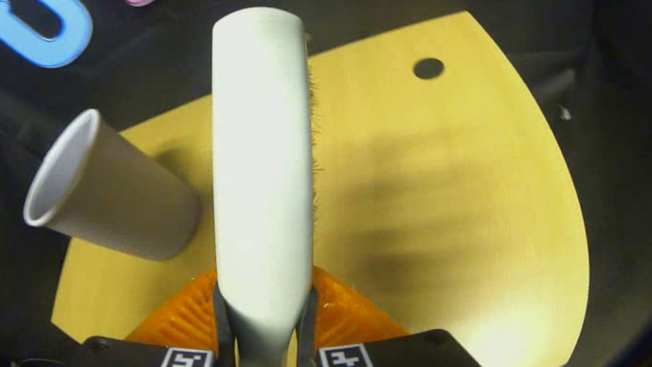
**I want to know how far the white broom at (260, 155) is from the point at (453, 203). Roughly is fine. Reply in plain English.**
The distance of the white broom at (260, 155) from the point at (453, 203) is about 276 mm.

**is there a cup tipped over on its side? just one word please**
yes

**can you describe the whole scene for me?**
a gripper with orange fingers is holding a white-handled thing with bristles along one side, over a yellowish wooden board with a round hole in it. a plain cup lies on its side to the left, and part of a blue rounded object shows in the top left corner. everything sits on a dark surface.

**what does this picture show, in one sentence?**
it shows a close view of a gripper holding a white-handled bristled tool above a light wooden board, with a cup lying next to it.

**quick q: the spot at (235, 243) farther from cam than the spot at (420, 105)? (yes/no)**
no

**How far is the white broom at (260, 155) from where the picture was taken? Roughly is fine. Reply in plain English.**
The white broom at (260, 155) appears at a camera distance of 97 mm.

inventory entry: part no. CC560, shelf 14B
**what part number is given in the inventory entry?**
the part number is CC560.

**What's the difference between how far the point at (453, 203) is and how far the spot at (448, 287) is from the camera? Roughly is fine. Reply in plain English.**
The point at (453, 203) is more remote from the camera than the spot at (448, 287) by 42 mm.

